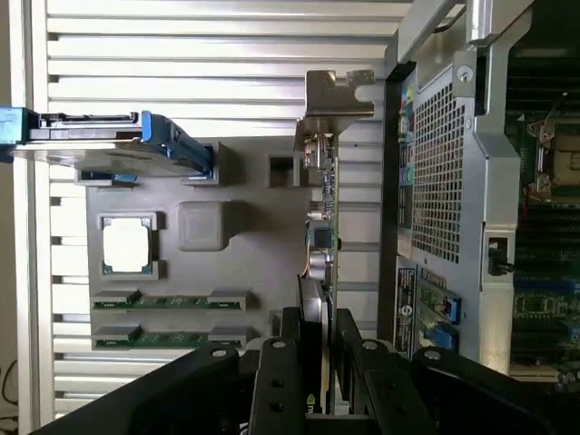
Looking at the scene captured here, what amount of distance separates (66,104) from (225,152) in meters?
0.174

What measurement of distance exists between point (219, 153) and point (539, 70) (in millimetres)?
298

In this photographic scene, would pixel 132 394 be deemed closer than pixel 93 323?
Yes

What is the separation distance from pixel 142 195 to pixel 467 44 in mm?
298

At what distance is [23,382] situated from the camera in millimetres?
367

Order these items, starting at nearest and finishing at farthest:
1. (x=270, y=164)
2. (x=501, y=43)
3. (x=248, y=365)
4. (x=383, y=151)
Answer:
(x=248, y=365) → (x=501, y=43) → (x=270, y=164) → (x=383, y=151)

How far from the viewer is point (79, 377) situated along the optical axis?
37.0 cm

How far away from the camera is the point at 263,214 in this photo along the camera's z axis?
1.147 ft

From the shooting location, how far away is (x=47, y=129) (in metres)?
0.195

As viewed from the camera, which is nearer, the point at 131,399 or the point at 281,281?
the point at 131,399

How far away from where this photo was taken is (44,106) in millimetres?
354

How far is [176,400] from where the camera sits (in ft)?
0.282

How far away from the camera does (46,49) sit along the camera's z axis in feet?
1.157

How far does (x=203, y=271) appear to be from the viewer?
1.155 ft

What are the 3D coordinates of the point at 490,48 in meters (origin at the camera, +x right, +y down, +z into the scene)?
(0.107, -0.090, 0.191)

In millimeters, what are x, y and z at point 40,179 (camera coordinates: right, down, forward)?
(-252, -39, 357)

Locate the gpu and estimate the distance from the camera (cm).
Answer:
[323,237], 15.5 cm

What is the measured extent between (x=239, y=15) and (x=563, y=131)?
1.053ft
